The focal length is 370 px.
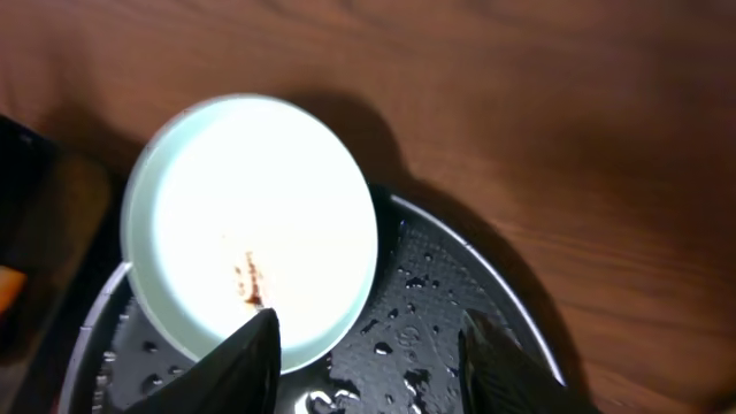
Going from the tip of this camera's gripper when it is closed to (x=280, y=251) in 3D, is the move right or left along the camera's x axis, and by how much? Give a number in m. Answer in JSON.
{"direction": "left", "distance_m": 0.061}

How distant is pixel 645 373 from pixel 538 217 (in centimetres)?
10.4

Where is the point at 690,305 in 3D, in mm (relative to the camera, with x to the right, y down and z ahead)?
(185, 57, 209)

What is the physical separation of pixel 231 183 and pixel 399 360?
17.4 centimetres

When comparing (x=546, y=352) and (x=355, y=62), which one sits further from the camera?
(x=355, y=62)

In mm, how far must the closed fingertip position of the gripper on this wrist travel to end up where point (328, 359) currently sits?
177

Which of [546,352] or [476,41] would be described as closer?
[546,352]

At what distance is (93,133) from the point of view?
0.36 m

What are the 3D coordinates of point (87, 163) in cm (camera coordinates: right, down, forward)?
(-25.7, -3.9, 34.3)

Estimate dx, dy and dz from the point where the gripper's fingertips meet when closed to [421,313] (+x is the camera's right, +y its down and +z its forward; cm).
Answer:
(3.7, 3.5, 14.8)

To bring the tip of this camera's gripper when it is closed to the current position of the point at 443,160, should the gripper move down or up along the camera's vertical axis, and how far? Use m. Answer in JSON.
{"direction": "up", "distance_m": 0.066}

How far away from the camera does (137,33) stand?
36.4cm

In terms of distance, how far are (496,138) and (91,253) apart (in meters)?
0.35

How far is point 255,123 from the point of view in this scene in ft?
0.88

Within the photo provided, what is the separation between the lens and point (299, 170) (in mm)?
263

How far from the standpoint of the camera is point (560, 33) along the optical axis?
0.26m

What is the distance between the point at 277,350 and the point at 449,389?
6.88 inches

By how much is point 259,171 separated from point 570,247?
216 mm

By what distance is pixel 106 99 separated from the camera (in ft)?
1.18

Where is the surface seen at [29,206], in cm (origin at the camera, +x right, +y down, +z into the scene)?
(-32.5, 0.1, 35.8)

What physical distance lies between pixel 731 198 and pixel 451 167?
0.524ft

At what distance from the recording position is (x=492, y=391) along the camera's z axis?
0.234 ft

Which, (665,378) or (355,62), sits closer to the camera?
(665,378)

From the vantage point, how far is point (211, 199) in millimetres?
284

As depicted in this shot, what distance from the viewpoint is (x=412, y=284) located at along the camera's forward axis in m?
0.25
